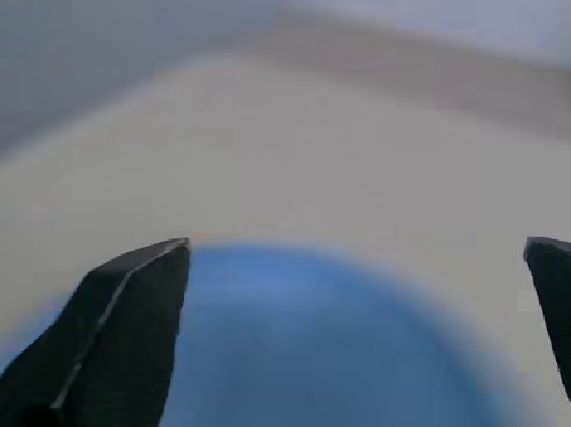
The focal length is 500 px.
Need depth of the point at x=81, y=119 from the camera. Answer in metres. 0.386 m
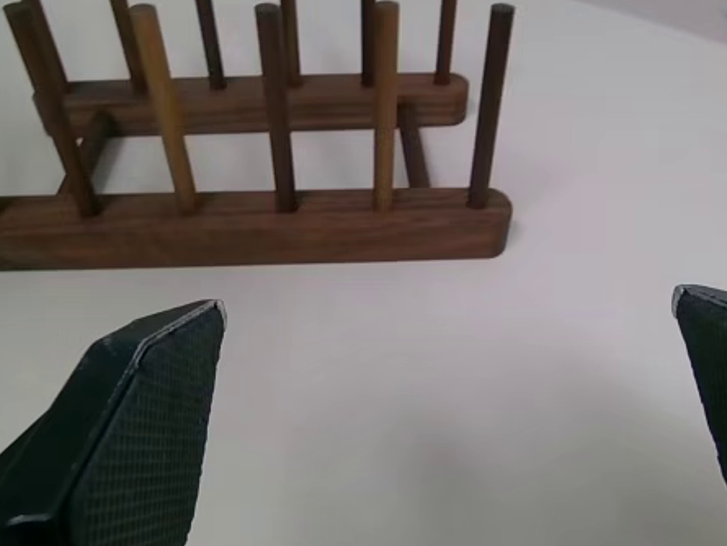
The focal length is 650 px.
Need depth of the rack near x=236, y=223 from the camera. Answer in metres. 0.238 m
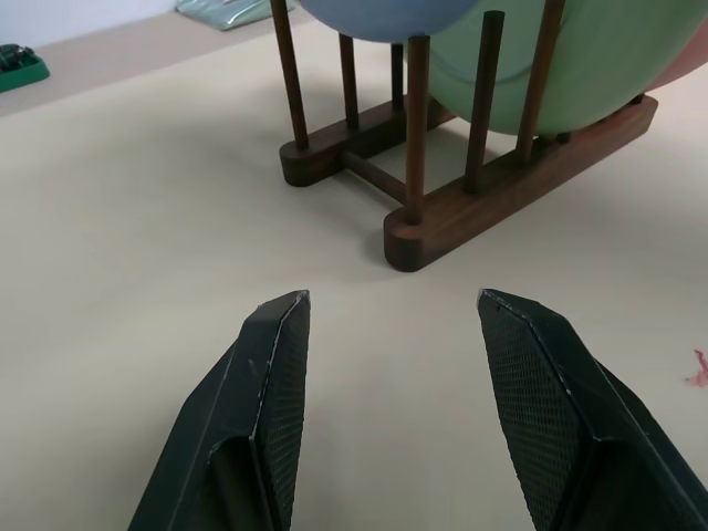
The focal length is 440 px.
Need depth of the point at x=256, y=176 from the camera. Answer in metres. 0.265 m
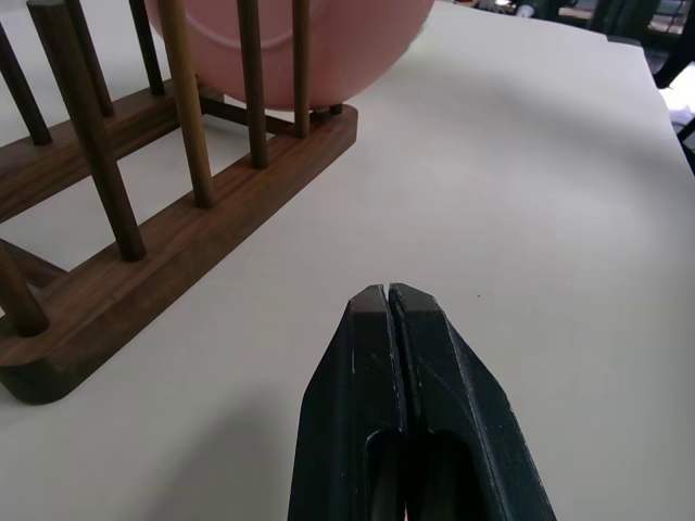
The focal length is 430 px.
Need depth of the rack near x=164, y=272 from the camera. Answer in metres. 0.149 m
